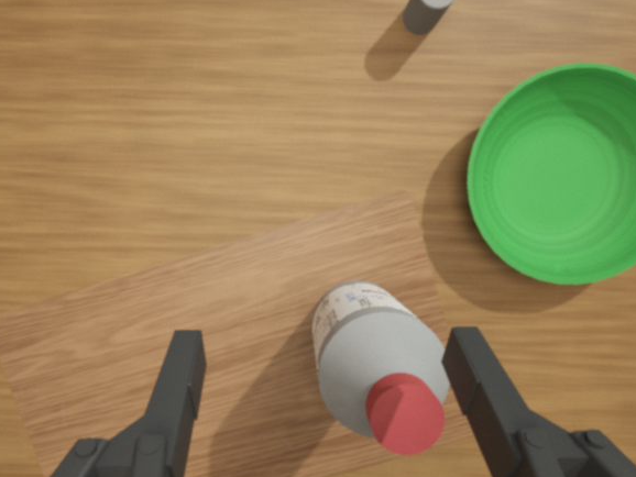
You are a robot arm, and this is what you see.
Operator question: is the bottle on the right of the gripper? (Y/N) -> Y.
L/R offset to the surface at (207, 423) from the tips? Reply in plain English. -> Roughly 75 mm to the left.
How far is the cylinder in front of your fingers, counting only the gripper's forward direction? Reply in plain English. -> It's 215 mm.
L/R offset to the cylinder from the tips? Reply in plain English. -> Roughly 80 mm to the right for the cylinder.
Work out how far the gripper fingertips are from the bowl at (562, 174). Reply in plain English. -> 266 mm in a straight line.
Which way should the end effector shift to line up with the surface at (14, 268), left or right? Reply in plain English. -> Going by the photo, left.
